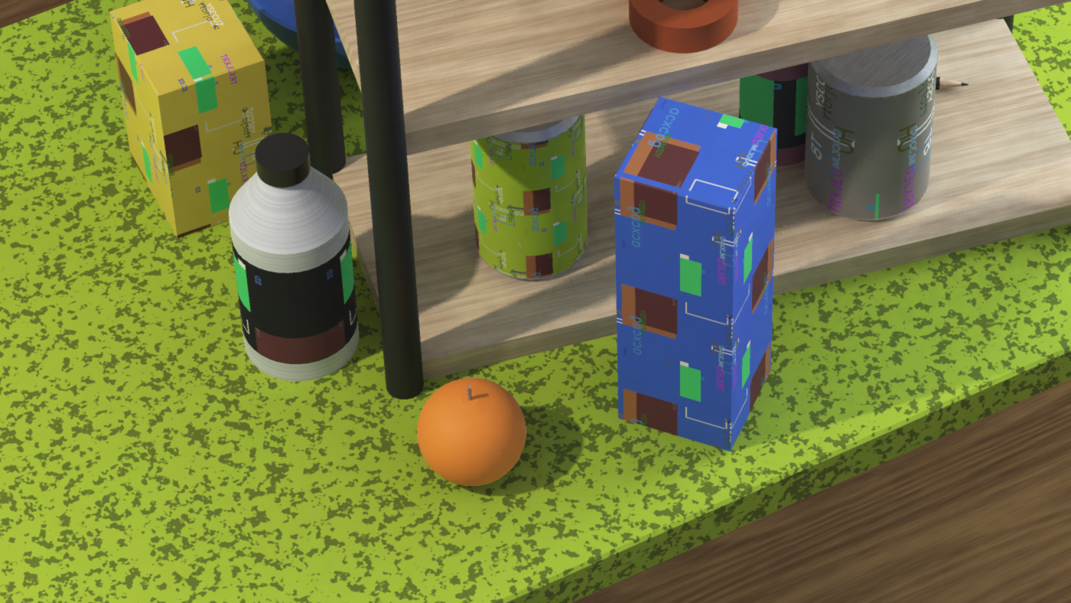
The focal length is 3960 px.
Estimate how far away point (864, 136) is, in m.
2.283
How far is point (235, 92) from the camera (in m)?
2.305
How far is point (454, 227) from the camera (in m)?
2.346
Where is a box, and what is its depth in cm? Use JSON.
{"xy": [695, 272], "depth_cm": 214.6}
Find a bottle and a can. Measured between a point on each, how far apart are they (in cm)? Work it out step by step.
Bottle: pixel (294, 265), depth: about 221.7 cm
Can: pixel (871, 128), depth: about 227.8 cm
Offset across the image: about 33.8 cm
Depth offset = 227.8 - 221.7 = 6.1 cm
Straight-line distance = sqrt(offset across the image^2 + depth offset^2) = sqrt(33.8^2 + 6.1^2) = 34.3 cm
